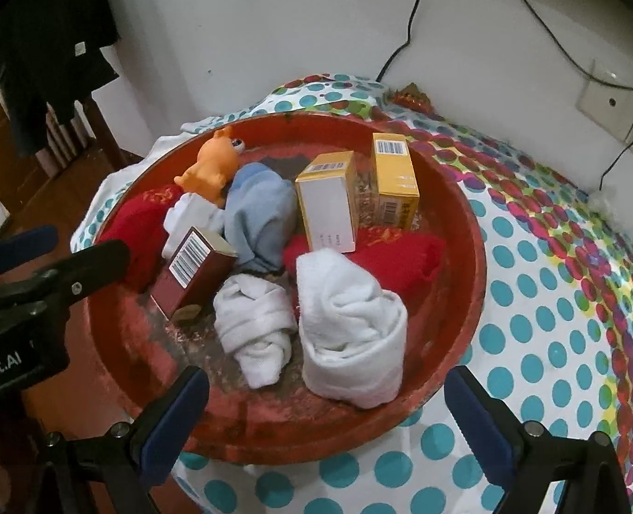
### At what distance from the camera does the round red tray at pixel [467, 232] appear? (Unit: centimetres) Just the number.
19.2

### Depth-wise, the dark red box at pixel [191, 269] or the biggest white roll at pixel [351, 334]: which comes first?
biggest white roll

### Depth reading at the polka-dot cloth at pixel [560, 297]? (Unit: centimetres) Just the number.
19.3

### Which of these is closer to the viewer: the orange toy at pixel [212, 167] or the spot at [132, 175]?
orange toy at pixel [212, 167]

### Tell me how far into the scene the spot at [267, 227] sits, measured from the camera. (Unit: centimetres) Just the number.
18.8

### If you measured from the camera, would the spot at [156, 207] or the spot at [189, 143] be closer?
spot at [156, 207]

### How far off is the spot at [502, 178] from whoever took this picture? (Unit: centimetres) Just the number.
28.5

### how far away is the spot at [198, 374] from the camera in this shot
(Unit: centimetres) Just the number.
9.2

